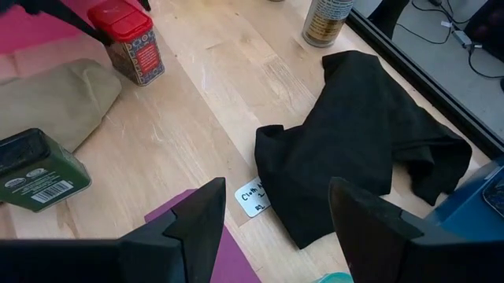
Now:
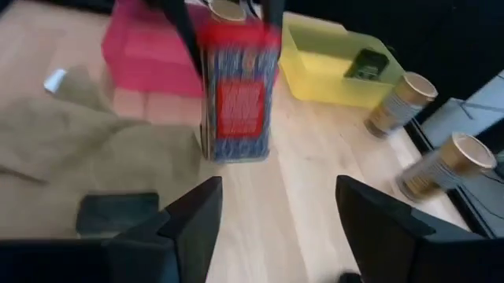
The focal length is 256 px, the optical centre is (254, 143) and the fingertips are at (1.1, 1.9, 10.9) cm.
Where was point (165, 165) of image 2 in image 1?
[56, 108]
